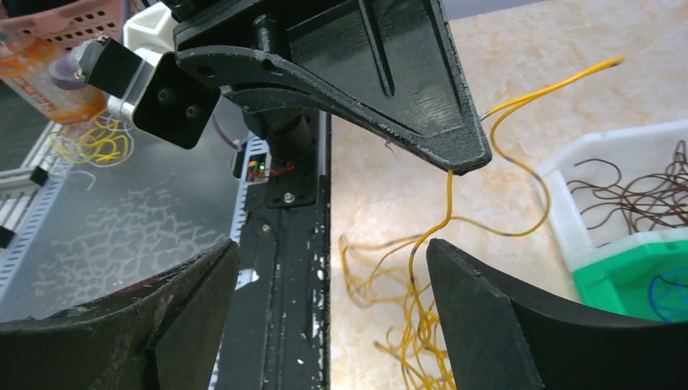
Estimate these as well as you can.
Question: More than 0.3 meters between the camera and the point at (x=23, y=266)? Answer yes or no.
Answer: yes

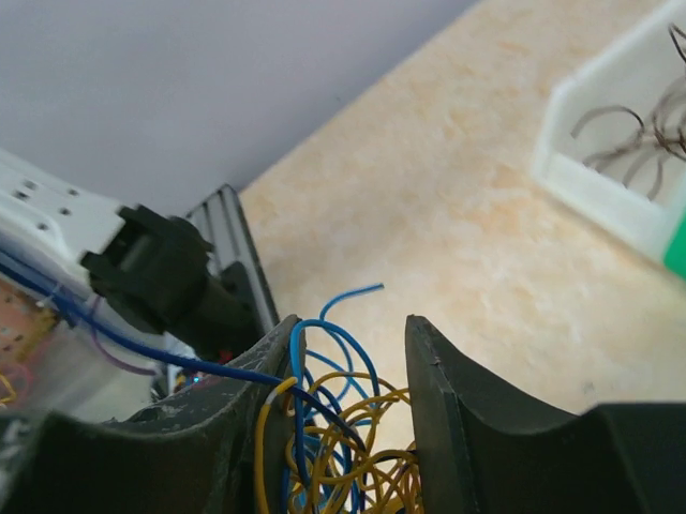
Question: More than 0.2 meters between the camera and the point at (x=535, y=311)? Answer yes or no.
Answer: yes

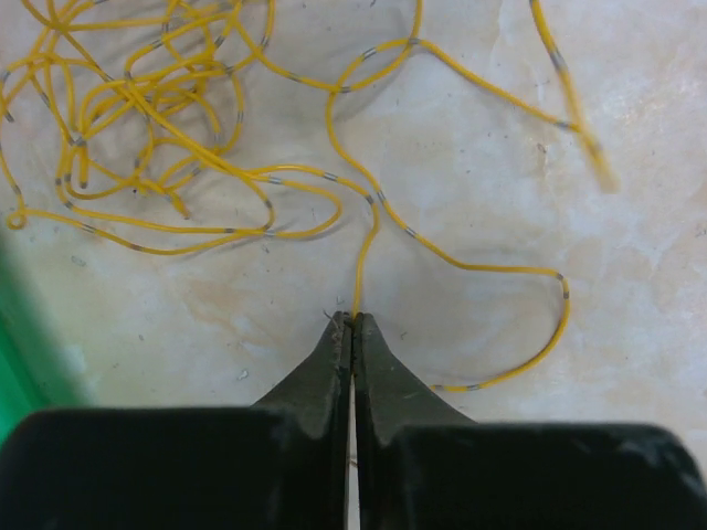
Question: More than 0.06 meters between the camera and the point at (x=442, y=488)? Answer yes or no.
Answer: no

